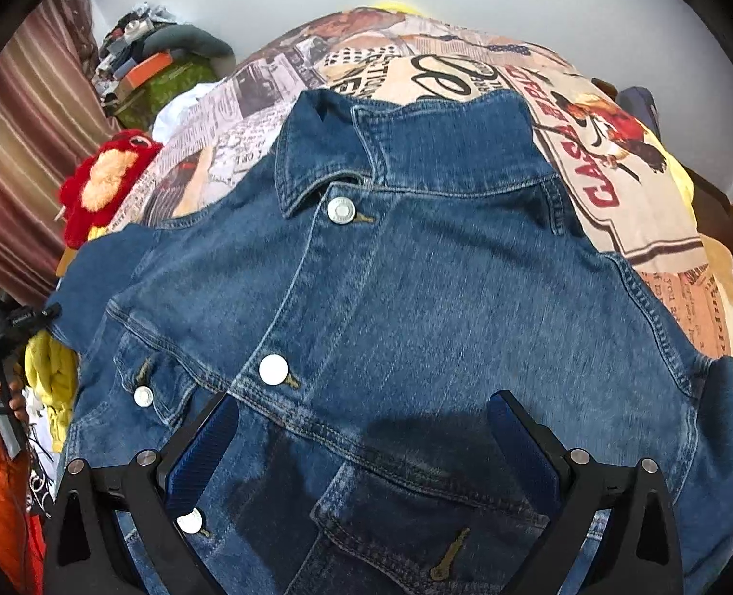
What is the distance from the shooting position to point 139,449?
0.144 metres

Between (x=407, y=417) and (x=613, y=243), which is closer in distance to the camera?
(x=407, y=417)

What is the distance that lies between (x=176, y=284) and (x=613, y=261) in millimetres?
313

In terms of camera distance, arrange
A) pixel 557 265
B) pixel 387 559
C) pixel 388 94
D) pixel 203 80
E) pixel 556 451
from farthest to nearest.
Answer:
pixel 203 80
pixel 388 94
pixel 557 265
pixel 387 559
pixel 556 451

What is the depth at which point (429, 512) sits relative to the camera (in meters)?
0.103

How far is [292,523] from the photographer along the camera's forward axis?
4.27 inches

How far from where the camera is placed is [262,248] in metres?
0.190

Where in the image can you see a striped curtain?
[26, 141]

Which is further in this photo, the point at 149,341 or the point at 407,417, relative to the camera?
the point at 149,341

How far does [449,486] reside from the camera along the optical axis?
0.353 feet

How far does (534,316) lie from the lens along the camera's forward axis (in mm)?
138

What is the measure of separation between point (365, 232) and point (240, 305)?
0.091m

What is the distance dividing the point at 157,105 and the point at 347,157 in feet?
4.931

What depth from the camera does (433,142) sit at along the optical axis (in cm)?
16.9

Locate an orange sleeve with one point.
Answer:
(2,511)

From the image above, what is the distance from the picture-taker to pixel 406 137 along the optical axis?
177 mm

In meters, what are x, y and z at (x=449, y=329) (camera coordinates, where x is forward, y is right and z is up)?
(0.143, 0.041, -0.016)

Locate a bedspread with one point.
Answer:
(614, 175)

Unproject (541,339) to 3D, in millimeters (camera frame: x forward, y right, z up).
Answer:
(133, 90, -21)

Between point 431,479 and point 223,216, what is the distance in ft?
0.779
